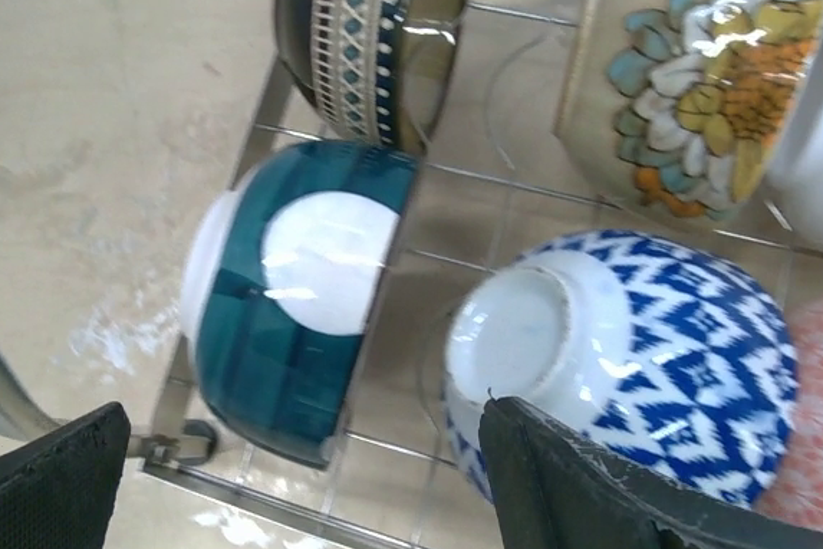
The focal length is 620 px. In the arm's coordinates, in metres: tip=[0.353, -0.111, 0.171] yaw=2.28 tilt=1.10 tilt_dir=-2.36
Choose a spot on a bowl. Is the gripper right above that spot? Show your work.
Bowl: at (621, 329)
Where the gripper would land: (332, 429)
Gap right in the image ~ 0.080 m
Gap up in the image ~ 0.025 m
Image right, in the arm's axes = (cos(yaw), sin(yaw)) = (cos(2.28), sin(2.28)) = (-0.651, 0.759)
Image up, in the arm's axes = (-sin(yaw), cos(yaw)) = (-0.759, -0.651)
Move = gap right * image right + gap up * image up = 0.080 * (-0.651, 0.759) + 0.025 * (-0.759, -0.651) = (-0.071, 0.044) m
New position = tip + move = (0.353, -0.111) + (-0.071, 0.044) = (0.282, -0.067) m
Distance to move = sqrt((-0.071)**2 + 0.044**2) = 0.084 m
Lined up (within 0.02 m)? 0.084 >= 0.02, so no
